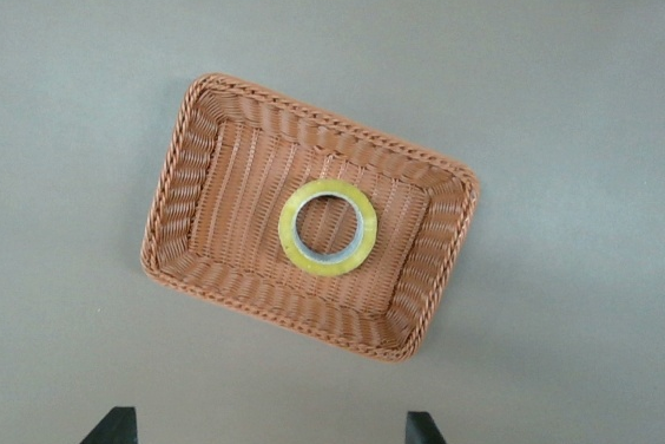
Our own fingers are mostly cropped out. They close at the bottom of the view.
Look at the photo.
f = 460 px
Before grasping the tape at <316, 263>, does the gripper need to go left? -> No.
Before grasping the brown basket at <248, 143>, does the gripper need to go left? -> Yes.
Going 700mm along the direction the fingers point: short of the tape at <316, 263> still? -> No.
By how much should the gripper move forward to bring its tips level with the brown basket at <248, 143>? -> Something like 16.1in.
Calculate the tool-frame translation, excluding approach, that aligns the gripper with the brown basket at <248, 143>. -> The gripper should go 2.1in to the left and 6.8in up.
